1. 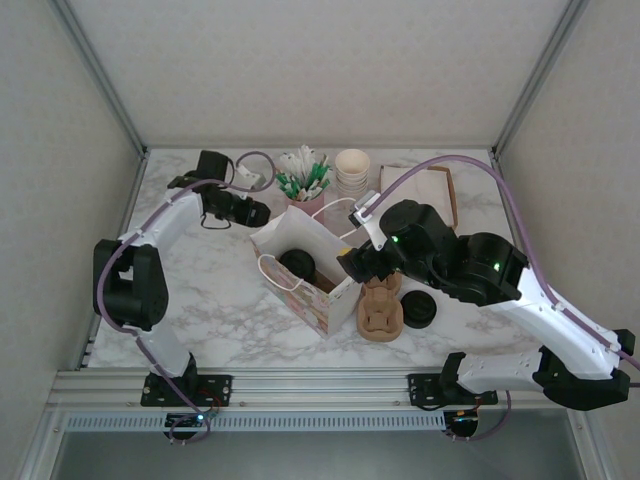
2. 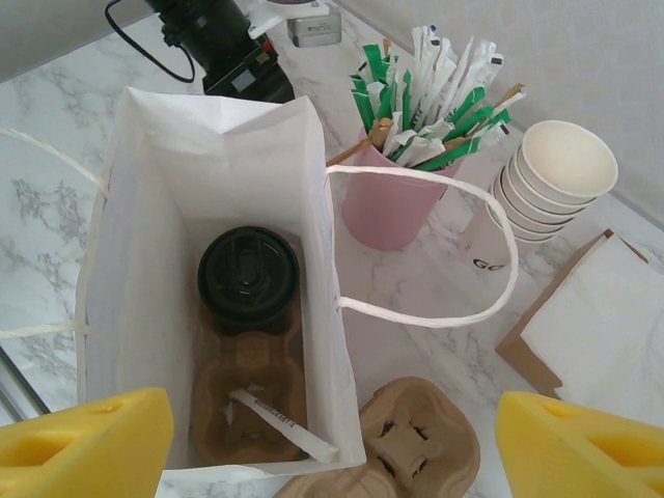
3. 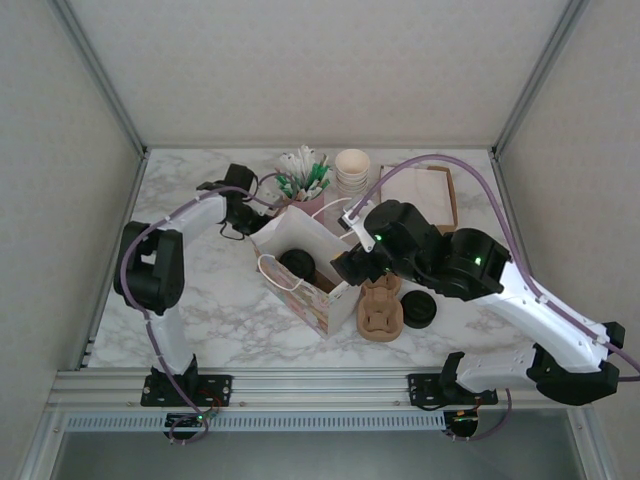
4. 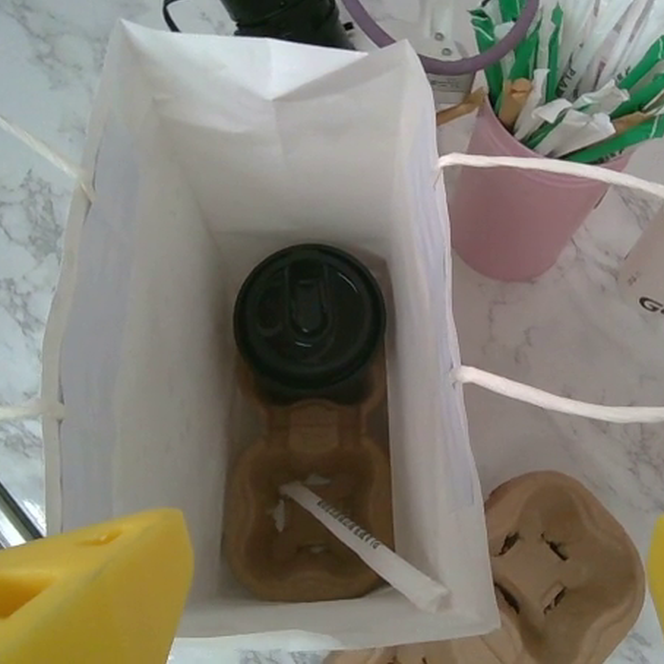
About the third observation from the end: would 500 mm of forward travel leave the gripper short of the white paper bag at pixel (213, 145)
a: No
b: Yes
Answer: a: No
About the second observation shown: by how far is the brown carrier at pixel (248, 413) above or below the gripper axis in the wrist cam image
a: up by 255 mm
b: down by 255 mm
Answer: b: down by 255 mm
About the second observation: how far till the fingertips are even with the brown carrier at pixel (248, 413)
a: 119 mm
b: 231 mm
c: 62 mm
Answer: b: 231 mm
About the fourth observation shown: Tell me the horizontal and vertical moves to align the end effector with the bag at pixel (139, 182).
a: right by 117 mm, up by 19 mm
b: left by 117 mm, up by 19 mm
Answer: b: left by 117 mm, up by 19 mm
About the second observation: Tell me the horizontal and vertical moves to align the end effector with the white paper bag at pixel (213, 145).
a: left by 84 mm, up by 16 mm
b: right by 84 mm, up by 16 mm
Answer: a: left by 84 mm, up by 16 mm
